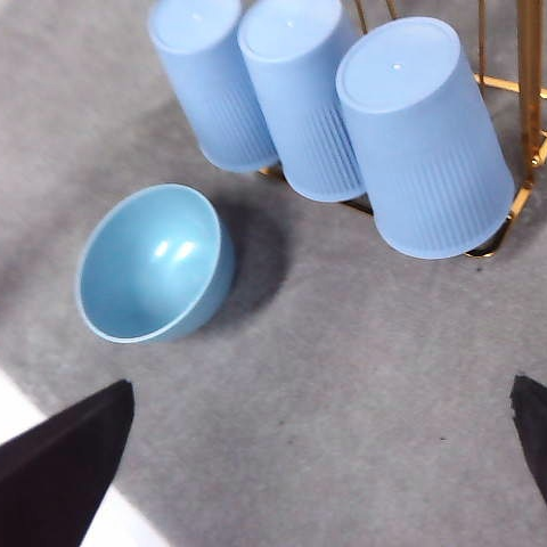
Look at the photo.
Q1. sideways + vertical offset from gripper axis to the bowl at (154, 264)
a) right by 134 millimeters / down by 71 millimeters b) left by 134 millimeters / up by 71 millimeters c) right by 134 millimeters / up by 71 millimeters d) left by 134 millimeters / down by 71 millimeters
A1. d

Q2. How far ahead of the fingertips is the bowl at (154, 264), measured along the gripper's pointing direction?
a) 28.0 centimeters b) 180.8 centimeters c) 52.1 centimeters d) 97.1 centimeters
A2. a

